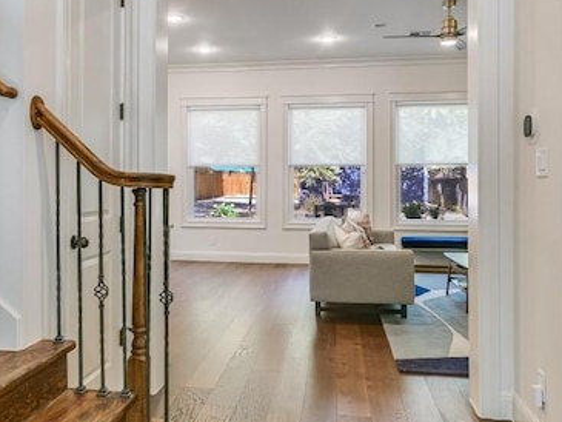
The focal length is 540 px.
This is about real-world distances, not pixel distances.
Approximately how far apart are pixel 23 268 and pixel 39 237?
5.5 inches

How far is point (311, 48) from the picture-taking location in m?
6.70

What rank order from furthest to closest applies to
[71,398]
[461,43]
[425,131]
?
[425,131] > [461,43] > [71,398]

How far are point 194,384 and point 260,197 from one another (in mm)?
4638

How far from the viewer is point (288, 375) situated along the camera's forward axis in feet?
10.9

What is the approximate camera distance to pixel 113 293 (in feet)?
9.03

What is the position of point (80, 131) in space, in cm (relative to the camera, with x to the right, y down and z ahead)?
(-93, -37, 241)

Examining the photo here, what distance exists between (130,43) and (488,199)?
203 cm

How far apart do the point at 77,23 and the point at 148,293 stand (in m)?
1.27

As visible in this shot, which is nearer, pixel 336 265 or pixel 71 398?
pixel 71 398

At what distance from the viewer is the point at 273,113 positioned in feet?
24.6

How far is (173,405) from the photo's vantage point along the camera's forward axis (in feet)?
9.25

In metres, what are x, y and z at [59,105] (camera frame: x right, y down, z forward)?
(-0.95, -0.45, 2.21)

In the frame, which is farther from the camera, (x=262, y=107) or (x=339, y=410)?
(x=262, y=107)

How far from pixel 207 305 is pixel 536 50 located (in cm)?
363

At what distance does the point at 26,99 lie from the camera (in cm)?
200

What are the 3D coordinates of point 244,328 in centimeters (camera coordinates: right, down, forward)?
(-30, 93, 432)

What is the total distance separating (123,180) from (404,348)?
266cm

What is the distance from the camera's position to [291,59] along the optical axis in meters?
7.26

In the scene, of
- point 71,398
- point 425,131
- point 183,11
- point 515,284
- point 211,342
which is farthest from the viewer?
point 425,131

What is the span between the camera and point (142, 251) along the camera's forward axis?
198 cm

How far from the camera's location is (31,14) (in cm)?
200

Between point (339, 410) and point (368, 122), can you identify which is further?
point (368, 122)
